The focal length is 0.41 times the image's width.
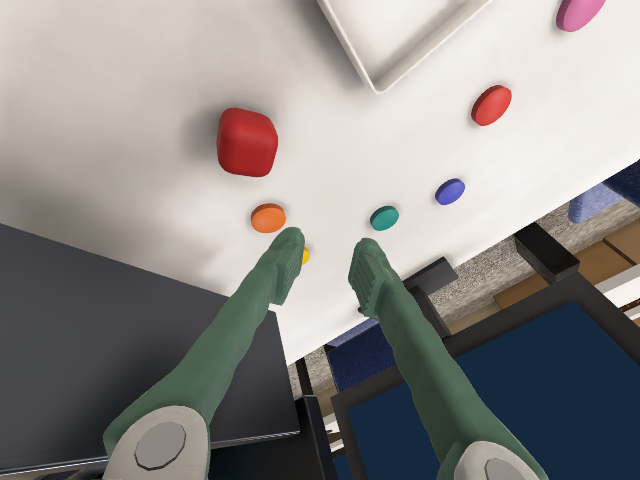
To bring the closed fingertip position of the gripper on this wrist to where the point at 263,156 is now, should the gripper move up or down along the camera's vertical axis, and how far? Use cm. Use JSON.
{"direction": "up", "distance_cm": 8.3}

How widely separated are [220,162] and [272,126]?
0.056 m

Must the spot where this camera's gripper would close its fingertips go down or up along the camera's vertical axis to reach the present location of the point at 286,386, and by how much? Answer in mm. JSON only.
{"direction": "down", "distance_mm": 94}

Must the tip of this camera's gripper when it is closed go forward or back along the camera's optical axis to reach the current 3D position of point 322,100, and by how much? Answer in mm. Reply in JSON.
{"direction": "forward", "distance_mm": 98}

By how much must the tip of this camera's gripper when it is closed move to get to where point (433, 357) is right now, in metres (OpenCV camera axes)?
(0.035, 0.031, -0.078)

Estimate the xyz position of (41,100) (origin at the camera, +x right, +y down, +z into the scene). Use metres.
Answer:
(-0.212, -0.106, 0.213)

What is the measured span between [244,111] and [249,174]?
0.176 feet

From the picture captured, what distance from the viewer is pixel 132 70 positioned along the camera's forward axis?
21.6cm

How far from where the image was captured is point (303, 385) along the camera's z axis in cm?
215.2

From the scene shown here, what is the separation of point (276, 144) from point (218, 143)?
5.0 cm

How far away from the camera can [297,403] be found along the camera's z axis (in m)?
0.203

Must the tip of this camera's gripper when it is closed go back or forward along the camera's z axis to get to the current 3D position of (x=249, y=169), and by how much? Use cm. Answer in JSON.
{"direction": "forward", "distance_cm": 7.4}

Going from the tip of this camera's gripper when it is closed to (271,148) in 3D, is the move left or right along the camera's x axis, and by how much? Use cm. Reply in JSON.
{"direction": "left", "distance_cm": 4.7}

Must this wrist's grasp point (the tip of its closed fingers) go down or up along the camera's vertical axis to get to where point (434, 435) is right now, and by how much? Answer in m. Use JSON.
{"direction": "down", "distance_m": 0.051}

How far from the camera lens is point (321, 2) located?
202 millimetres

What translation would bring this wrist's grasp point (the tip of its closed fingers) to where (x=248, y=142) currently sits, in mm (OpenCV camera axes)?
(-64, -91, 56)

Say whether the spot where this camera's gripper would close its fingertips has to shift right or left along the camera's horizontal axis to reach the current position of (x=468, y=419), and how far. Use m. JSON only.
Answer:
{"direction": "right", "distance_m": 0.037}

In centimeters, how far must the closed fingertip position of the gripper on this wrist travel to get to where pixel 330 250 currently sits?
28.0

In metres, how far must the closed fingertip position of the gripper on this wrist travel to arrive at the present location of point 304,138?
0.172

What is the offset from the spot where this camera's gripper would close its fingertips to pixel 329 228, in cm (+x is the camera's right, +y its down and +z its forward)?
(1.0, -2.8, 23.9)
